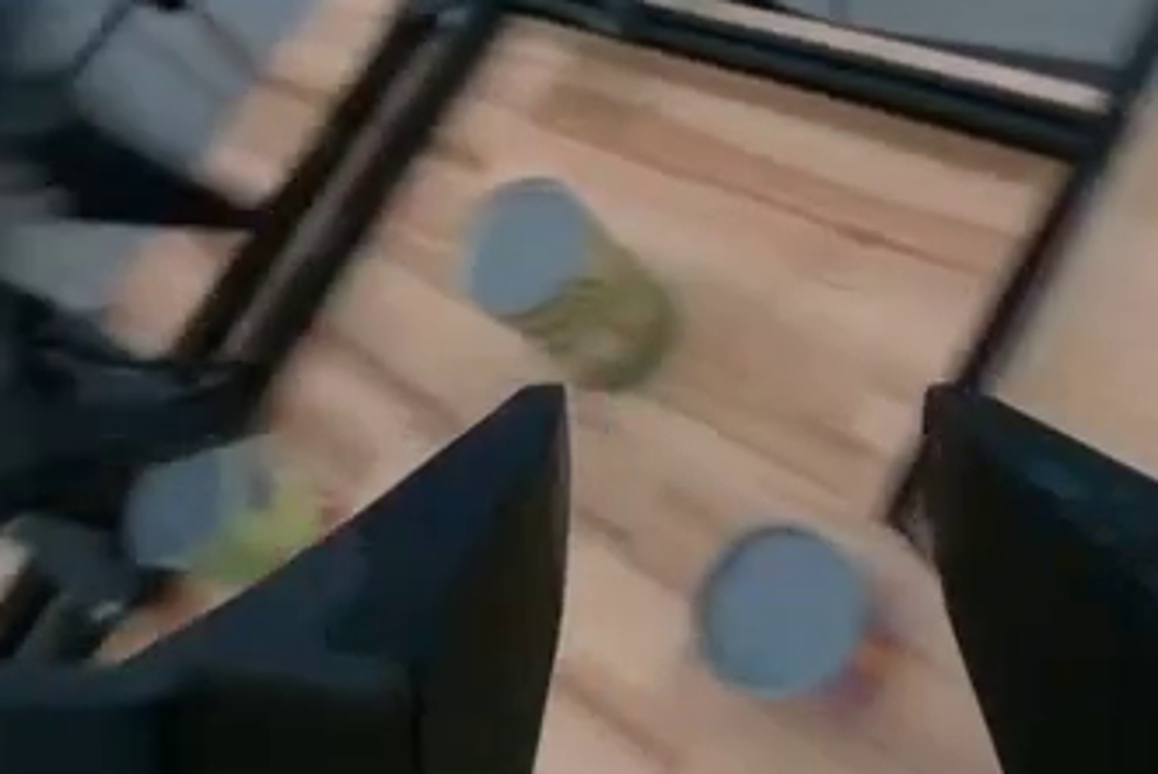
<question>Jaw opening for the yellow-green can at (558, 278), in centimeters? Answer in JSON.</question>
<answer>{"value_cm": 5.9}</answer>
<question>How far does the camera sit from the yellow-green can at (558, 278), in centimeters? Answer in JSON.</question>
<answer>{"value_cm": 48.9}</answer>
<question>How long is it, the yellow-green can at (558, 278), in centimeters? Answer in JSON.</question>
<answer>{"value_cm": 11.6}</answer>
